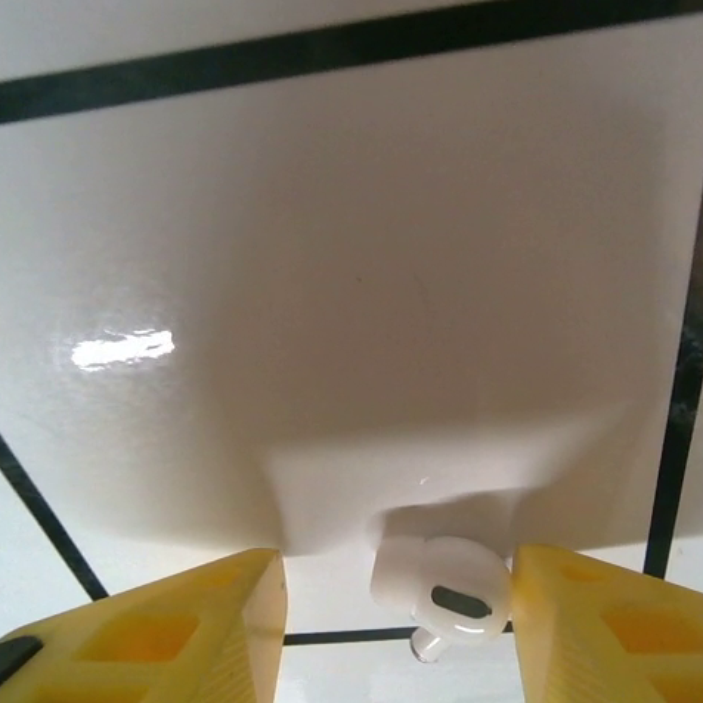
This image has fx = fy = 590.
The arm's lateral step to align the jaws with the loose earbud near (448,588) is 0.7 cm to the right.
